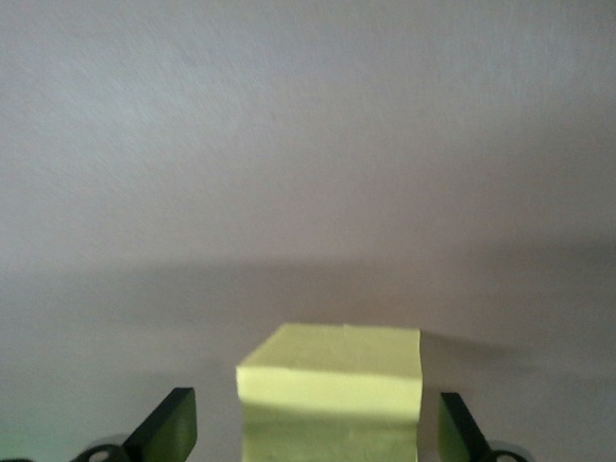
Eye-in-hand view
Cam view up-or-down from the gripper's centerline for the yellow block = Up.
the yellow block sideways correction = 0.6 cm right.
